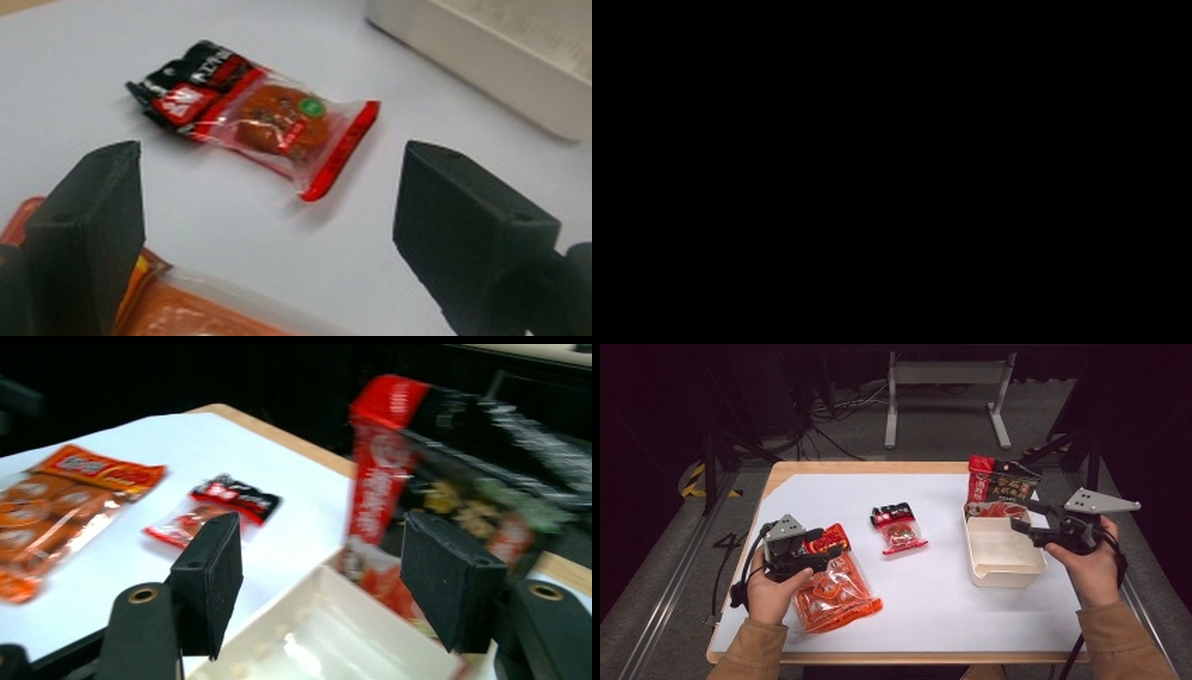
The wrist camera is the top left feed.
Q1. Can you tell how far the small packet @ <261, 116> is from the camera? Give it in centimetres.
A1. 29.3

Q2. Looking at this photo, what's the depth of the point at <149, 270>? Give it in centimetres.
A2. 21.9

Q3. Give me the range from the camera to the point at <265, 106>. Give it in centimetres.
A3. 30.1

